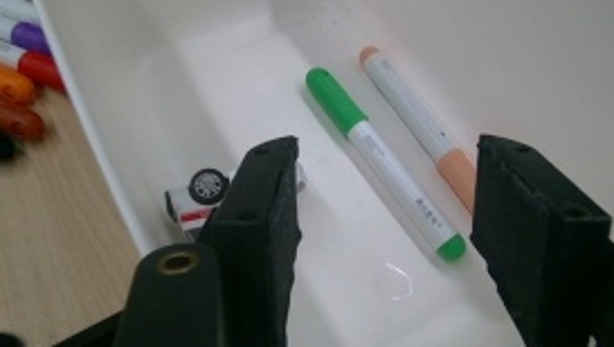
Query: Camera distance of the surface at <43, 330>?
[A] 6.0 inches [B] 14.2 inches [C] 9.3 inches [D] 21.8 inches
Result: C
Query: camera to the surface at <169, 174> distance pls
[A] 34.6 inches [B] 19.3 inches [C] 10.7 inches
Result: C
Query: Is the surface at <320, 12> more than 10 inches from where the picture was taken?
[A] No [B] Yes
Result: B
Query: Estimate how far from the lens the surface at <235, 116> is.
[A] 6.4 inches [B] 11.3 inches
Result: B
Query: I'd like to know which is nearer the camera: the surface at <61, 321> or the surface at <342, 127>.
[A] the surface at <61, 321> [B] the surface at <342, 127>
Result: A
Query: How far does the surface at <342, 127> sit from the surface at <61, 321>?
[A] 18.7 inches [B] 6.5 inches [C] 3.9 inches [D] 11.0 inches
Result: B
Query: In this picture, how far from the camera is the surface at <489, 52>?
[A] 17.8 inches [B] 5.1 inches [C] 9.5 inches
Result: C
